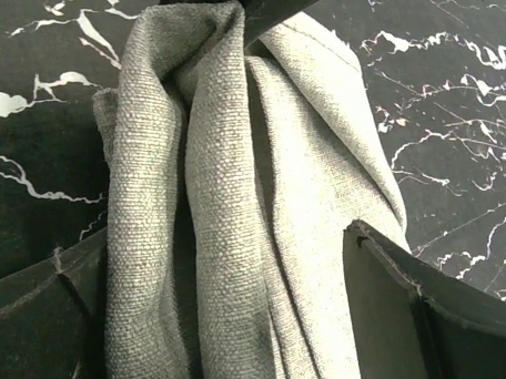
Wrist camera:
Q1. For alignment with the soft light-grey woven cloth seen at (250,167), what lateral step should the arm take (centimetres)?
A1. 0.5 right

